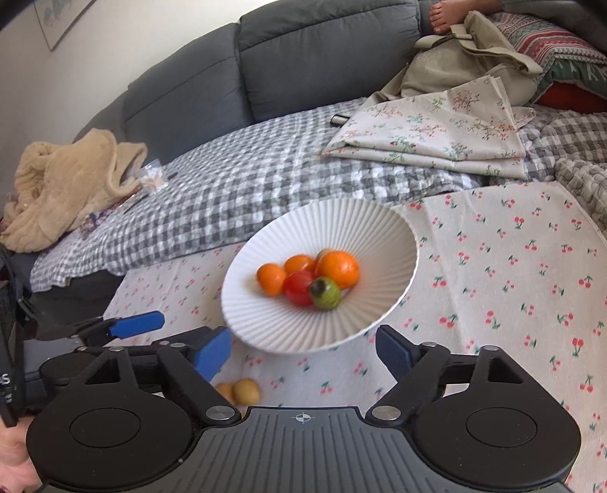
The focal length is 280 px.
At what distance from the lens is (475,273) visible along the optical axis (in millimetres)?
252

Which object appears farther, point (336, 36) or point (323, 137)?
point (336, 36)

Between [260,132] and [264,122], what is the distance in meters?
0.087

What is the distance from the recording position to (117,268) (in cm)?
56.5

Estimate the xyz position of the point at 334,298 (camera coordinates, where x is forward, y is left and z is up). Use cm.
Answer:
(26.3, -2.8, -3.3)

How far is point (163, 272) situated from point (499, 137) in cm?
60.7

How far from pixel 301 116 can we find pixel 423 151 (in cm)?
47.0

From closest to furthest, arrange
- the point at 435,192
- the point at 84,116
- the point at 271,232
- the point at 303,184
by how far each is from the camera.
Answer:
1. the point at 435,192
2. the point at 271,232
3. the point at 303,184
4. the point at 84,116

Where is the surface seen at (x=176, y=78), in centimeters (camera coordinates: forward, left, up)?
(82.1, 48.0, 69.3)

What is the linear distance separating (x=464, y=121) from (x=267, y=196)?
0.353 m

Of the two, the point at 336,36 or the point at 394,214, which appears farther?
the point at 336,36

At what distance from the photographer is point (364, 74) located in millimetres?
641

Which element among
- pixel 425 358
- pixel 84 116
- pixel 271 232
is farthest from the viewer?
pixel 84 116

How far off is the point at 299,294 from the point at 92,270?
658 mm

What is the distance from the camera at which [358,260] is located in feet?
1.035

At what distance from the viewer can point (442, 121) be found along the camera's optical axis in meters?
0.400

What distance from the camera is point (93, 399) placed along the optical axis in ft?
0.167

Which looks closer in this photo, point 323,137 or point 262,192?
point 262,192

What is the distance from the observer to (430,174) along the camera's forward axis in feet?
1.116

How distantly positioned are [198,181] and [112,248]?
269mm

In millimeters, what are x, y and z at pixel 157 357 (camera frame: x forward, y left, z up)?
(81, 48, -31)

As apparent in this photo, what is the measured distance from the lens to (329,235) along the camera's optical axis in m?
0.353

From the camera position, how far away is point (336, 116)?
0.559 metres
